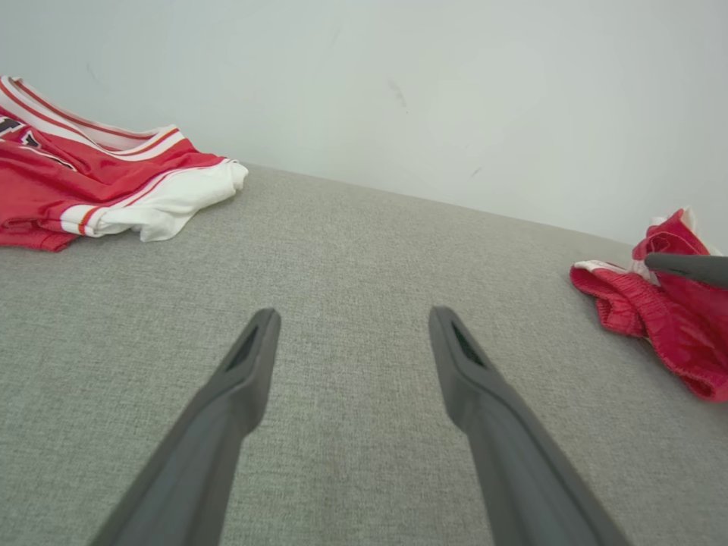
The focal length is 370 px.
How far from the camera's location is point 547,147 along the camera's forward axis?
0.612m

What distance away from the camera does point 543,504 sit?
0.057m

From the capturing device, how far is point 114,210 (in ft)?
0.713

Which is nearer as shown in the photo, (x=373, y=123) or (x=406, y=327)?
(x=406, y=327)

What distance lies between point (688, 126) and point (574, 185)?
7.70 inches

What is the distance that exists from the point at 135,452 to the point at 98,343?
0.196ft

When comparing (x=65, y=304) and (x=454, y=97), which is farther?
(x=454, y=97)

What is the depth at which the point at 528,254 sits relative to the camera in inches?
14.31

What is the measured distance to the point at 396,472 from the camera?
0.164 metres

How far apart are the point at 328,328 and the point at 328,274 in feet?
0.163

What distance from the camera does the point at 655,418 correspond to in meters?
0.231

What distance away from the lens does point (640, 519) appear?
0.181 metres

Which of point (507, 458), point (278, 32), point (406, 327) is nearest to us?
point (507, 458)

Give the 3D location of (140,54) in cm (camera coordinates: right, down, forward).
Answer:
(-30.6, -30.0, 48.3)

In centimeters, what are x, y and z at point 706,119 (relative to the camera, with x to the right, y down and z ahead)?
(55.7, -25.0, 60.6)

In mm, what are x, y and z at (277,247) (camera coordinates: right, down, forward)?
(-61, -18, 264)

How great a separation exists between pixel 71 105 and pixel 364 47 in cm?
43.4

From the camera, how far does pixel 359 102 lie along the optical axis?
0.545 meters

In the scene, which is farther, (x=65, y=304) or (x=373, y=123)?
(x=373, y=123)

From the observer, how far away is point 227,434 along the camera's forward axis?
6.6 centimetres

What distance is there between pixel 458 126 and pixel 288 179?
323mm

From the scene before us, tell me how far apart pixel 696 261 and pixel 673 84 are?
1.693ft

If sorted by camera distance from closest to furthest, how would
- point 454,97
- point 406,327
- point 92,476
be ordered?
1. point 92,476
2. point 406,327
3. point 454,97
